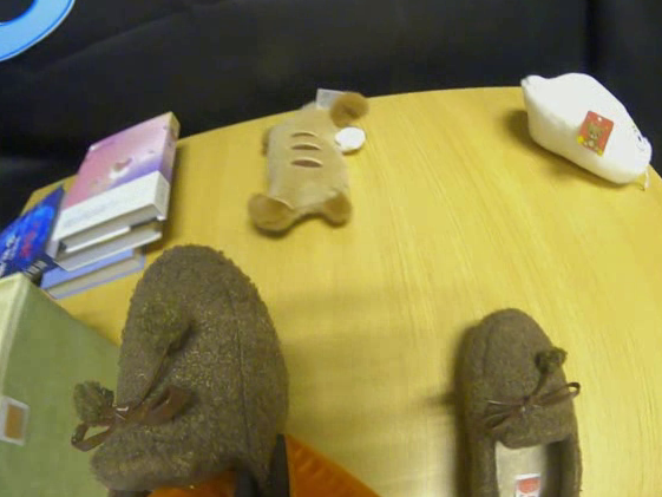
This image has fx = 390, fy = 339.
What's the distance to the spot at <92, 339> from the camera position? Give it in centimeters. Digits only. 32.9
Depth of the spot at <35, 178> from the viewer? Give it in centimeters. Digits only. 72.9
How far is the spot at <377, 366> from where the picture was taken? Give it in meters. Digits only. 0.332
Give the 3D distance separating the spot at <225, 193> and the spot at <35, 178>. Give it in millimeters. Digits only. 596
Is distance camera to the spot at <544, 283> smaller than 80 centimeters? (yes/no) Yes
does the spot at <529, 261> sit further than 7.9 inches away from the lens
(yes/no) Yes
